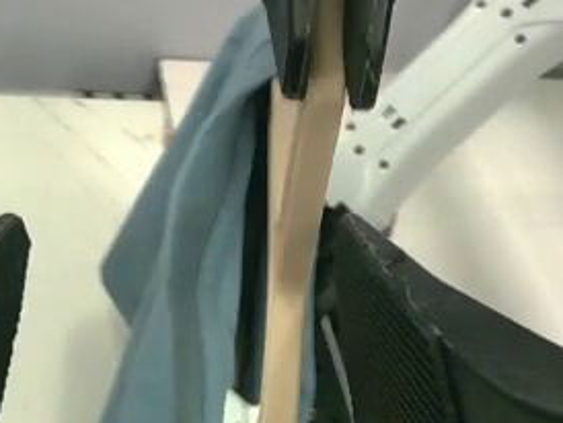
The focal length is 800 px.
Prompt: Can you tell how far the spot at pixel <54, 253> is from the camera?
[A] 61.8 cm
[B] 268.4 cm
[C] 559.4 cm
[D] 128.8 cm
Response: A

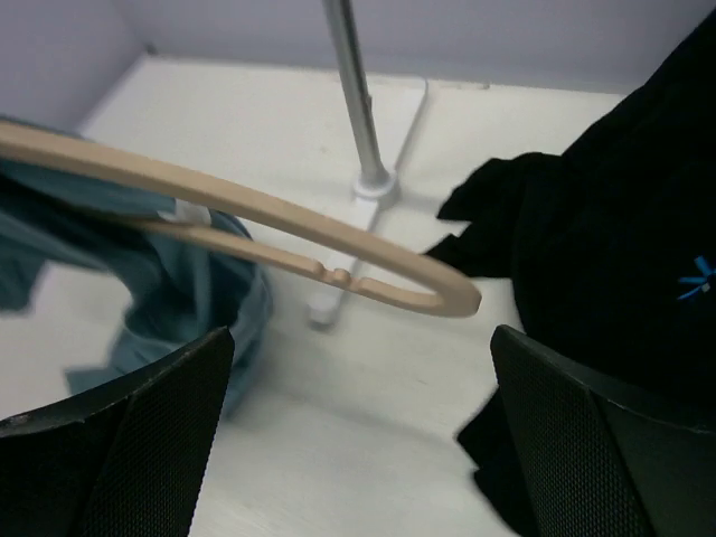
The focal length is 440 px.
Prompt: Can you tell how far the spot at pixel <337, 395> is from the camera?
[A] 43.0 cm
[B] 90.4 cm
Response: A

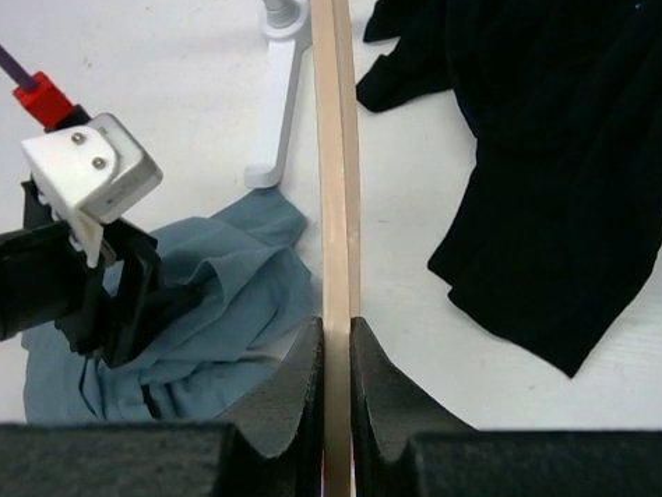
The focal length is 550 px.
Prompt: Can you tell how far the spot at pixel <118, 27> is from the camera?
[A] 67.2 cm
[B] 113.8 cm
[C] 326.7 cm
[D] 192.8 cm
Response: A

